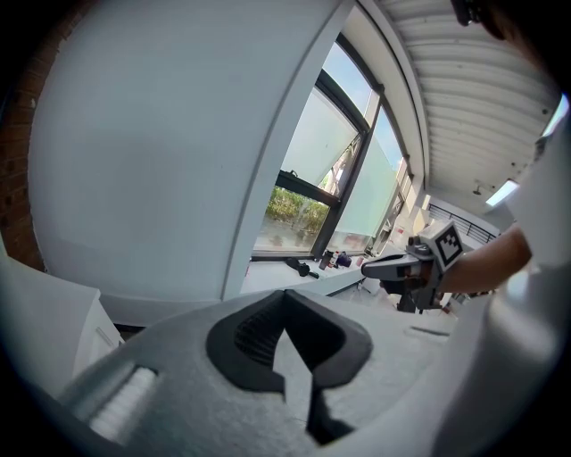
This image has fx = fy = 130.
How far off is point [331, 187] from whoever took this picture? 1244mm
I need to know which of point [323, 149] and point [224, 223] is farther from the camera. point [323, 149]
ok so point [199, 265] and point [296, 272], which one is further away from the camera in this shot point [296, 272]
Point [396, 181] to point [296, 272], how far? 2625mm
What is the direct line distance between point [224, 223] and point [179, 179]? 235mm
